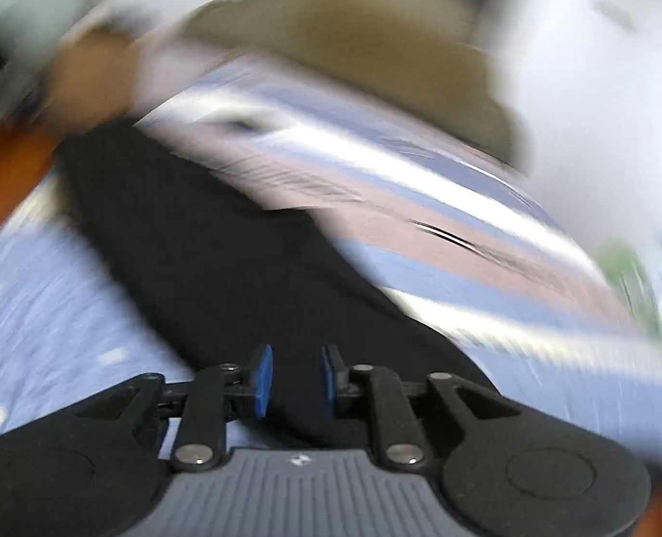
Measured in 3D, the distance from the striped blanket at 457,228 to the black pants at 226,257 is 46.9 cm.
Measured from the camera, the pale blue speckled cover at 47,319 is 17.3 cm away.
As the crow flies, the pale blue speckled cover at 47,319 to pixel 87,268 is 5.7 cm.
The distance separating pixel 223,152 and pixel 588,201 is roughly 214.5 cm.
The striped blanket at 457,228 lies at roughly 61.7 cm from the camera.
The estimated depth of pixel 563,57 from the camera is 170.3 cm.
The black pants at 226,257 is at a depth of 26.9 cm.
